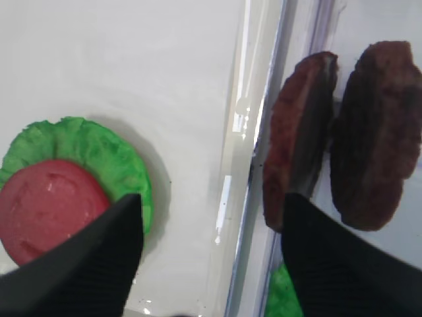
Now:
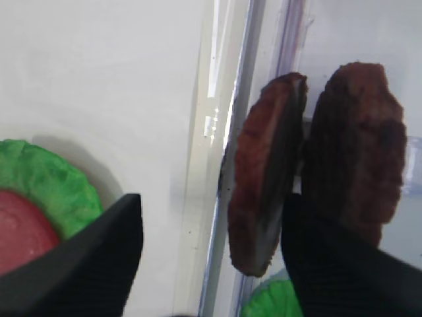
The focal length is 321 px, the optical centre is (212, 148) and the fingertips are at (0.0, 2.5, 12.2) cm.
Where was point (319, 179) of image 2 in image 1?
[346, 150]
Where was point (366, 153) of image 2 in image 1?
[390, 116]
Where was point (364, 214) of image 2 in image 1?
[387, 170]
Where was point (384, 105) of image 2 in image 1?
[407, 73]
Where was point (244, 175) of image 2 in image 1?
[279, 136]
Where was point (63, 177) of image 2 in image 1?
[115, 150]
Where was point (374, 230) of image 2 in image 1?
[396, 184]
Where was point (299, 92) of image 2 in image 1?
[330, 70]
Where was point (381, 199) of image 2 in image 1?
[402, 156]
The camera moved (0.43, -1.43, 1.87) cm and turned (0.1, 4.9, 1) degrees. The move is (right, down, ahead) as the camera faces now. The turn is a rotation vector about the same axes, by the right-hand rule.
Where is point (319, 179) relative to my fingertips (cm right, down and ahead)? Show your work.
Same point in image 1: (346, 150)
Lens distortion: small
Corrected for the turn = (346, 150) rotated by (-0.1, -4.9, -1) degrees = (315, 148)
Disparity in y = 148 - 179 = -31 px
Pixels from centre = 148 - 148 = 0 px
Depth = (focal length * move down - pixels from centre * move ahead) / disparity = (321 * (-1.43) - 0 * 1.87) / (-31) = (-459.03 - 0) / (-31) = -459.03 / (-31) = 14.8 cm
Right of the camera = (x - centre x) * depth / focal length = (319 - 212) * 14.8 / 321 = 4.9 cm
Down from the camera = (y - centre y) * depth / focal length = (179 - 148) * 14.8 / 321 = 1.4 cm
Offset = (right, down, depth) - fingertips = (4.9, 1.4, 14.8) - (0.0, 2.5, 12.2) = (4.9, -1.1, 2.6) cm
Would closing now pinch that exact spot? no
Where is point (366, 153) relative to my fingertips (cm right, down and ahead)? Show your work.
Same point in image 1: (390, 116)
Lens distortion: small
Corrected for the turn = (390, 116) rotated by (-0.1, -4.9, -1) degrees = (355, 115)
Disparity in y = 115 - 153 = -38 px
Pixels from centre = 115 - 148 = -33 px
Depth = (focal length * move down - pixels from centre * move ahead) / disparity = (321 * (-1.43) - (-33) * 1.87) / (-38) = (-459.03 - (-61.71)) / (-38) = -397.32 / (-38) = 10.5 cm
Right of the camera = (x - centre x) * depth / focal length = (366 - 212) * 10.5 / 321 = 5.0 cm
Down from the camera = (y - centre y) * depth / focal length = (153 - 148) * 10.5 / 321 = 0.2 cm
Offset = (right, down, depth) - fingertips = (5.0, 0.2, 10.5) - (0.0, 2.5, 12.2) = (5.0, -2.3, -1.7) cm
Would closing now pinch that exact spot? no
